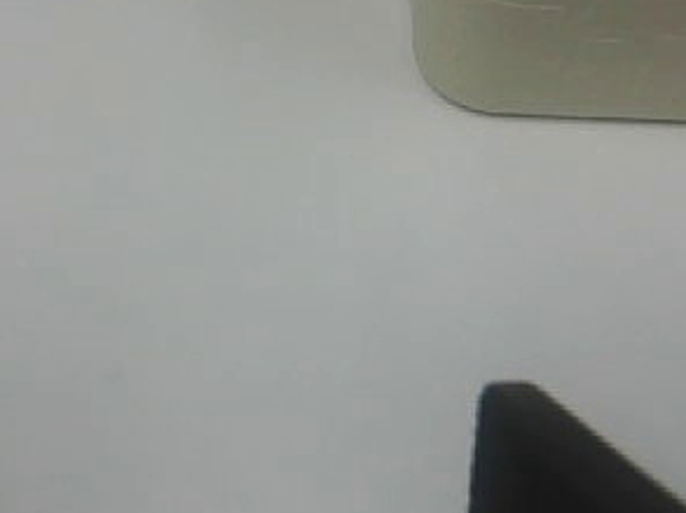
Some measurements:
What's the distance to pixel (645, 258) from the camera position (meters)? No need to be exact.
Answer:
0.44
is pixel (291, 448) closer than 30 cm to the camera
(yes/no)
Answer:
No.
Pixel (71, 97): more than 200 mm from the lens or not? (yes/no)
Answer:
Yes.
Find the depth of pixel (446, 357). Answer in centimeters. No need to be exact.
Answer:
41
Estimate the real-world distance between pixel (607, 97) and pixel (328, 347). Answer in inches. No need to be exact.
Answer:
6
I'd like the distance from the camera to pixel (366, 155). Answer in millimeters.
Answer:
450
